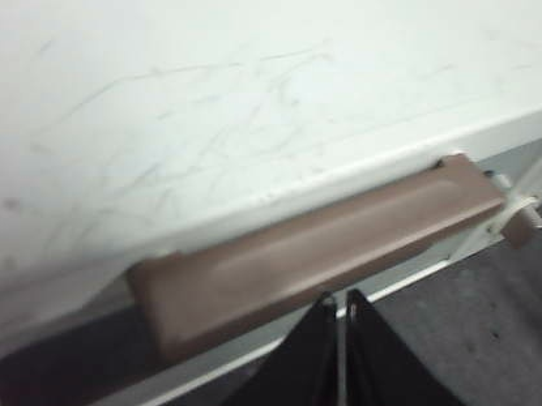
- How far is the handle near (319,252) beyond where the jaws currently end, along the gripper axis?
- 2.2 inches.
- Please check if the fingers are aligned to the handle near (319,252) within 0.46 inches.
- No.
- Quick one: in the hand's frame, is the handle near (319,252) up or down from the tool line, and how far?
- Down by 0.8 inches.
